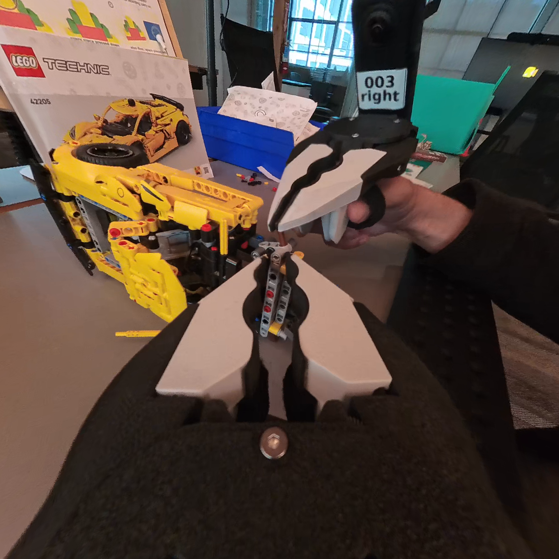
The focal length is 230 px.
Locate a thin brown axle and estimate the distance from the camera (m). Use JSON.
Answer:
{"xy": [283, 240], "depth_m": 0.154}

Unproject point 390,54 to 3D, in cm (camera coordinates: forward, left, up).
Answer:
(16.8, -7.9, 16.1)

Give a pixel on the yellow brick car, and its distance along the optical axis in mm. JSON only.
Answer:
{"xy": [157, 217], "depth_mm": 170}

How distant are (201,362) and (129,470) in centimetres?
2.9

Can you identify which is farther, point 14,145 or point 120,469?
point 14,145

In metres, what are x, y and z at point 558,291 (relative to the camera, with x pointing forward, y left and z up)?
(0.240, -0.286, -0.012)

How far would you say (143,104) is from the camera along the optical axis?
367 millimetres

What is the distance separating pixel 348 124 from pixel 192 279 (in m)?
0.189

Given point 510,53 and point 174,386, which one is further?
point 510,53

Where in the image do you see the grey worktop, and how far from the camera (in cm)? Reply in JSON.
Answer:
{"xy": [54, 332], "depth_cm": 19.8}

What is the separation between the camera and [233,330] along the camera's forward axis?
3.22 inches

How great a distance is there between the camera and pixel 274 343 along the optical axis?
0.216 meters

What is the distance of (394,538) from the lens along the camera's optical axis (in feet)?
0.126

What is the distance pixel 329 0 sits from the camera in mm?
4878

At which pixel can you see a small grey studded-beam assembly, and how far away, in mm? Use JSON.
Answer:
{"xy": [274, 297], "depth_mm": 167}

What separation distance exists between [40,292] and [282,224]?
0.252m

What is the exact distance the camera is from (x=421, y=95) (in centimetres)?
105.6

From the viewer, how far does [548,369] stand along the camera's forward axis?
111.2 centimetres

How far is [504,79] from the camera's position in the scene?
173.67 inches

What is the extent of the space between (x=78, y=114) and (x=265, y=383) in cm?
40.2

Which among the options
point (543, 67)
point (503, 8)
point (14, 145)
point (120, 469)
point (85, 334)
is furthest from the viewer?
point (503, 8)
